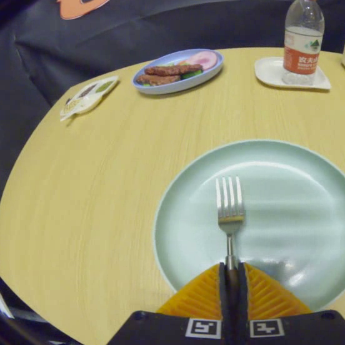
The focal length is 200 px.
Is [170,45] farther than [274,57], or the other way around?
[170,45]

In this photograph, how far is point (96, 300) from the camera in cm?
18.5

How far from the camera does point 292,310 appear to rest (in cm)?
5.8

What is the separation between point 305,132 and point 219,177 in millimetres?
142

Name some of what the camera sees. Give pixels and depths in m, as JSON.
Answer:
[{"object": "light wooden table", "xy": [92, 200], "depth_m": 0.276}, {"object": "round pale-green plate", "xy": [330, 200], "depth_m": 0.154}, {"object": "small white tray", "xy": [271, 72], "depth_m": 0.323}]

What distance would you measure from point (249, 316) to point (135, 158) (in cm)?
26.4

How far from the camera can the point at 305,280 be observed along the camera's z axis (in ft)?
0.40

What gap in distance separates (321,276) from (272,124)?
232 millimetres

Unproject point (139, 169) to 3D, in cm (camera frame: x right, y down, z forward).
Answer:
(-4.6, -0.5, 27.7)

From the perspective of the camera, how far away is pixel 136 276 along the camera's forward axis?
0.624 ft

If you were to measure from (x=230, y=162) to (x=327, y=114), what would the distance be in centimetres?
19.0

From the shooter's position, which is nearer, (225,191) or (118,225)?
(225,191)

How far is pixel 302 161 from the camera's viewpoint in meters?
0.18

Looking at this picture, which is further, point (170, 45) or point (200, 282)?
point (170, 45)

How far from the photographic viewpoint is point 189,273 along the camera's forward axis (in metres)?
0.17

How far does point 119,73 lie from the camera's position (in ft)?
1.89

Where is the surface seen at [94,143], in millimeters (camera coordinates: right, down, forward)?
(-154, -64, 364)

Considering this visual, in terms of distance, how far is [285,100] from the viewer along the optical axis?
273 mm
